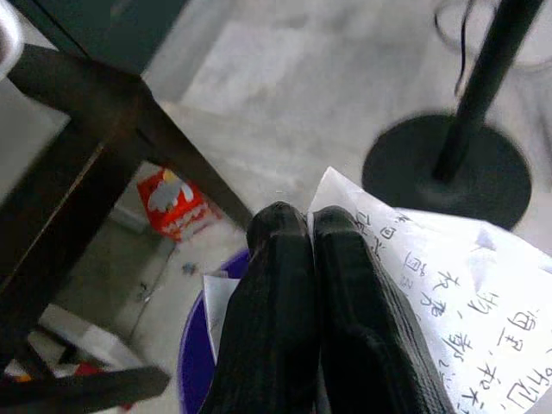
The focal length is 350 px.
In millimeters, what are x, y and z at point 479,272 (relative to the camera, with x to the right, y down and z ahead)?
(49, 16, 85)

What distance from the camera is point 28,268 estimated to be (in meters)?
0.30

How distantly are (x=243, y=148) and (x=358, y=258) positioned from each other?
2.397 feet

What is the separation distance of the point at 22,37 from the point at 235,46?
718 mm

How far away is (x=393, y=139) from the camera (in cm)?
68.7

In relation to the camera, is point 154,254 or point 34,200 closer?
point 34,200

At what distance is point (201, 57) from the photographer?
896 mm

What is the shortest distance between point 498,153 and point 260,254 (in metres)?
0.69

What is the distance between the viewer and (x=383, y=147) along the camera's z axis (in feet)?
2.26

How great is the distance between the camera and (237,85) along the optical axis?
0.84m

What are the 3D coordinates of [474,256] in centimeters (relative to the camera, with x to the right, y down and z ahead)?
(4.9, 1.2, 8.6)

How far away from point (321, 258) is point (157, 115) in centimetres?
33.9

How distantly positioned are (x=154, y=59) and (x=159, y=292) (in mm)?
612

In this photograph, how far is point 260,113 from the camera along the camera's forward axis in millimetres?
800

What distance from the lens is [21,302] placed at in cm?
31.2

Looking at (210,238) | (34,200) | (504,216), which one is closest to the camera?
(34,200)

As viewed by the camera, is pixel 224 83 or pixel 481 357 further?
pixel 224 83

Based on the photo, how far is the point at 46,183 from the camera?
1.015 feet

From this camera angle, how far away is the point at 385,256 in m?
0.09

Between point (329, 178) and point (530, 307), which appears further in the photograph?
point (329, 178)

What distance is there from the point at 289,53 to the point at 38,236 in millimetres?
705

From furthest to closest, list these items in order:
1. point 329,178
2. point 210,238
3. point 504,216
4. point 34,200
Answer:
point 210,238, point 504,216, point 34,200, point 329,178

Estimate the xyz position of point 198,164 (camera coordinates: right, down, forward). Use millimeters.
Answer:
(-101, -57, 474)
